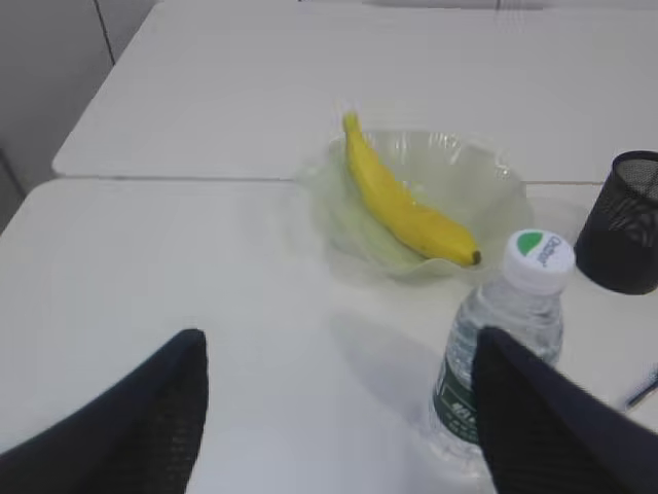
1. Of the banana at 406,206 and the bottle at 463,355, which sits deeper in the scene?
The banana.
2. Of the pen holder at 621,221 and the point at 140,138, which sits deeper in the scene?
The point at 140,138.
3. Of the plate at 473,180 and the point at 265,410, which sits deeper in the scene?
The plate at 473,180.
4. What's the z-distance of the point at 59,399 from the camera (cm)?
~36.5 cm.
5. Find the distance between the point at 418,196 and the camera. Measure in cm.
~54.9 cm.
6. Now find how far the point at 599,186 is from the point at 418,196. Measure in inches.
~8.4 in.
